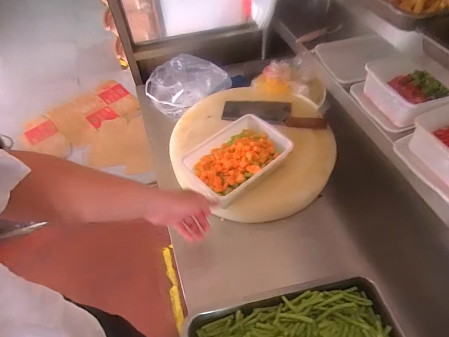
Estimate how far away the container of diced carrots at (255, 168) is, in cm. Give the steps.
Edge pixels: (192, 190), (273, 126)
Actual size ≈ 26.2 cm
Size in the image = √((273 - 192)² + (190 - 126)²) = 103 px
Focal length ≈ 300 px
Depth = focal length · actual size / size in the image = 300 · 26.2 / 103 = 76.3 cm
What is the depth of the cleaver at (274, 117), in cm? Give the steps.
Edge pixels: (223, 108), (324, 118)
Actual size ≈ 31.1 cm
Size in the image = √((324 - 223)² + (118 - 108)²) = 101 px
Depth = focal length · actual size / size in the image = 300 · 31.1 / 101 = 92.4 cm
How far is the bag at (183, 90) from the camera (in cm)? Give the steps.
Edge pixels: (154, 106), (219, 67)
Actual size ≈ 27.1 cm
Size in the image = √((219 - 154)² + (106 - 67)²) = 76 px
Depth = focal length · actual size / size in the image = 300 · 27.1 / 76 = 107.0 cm
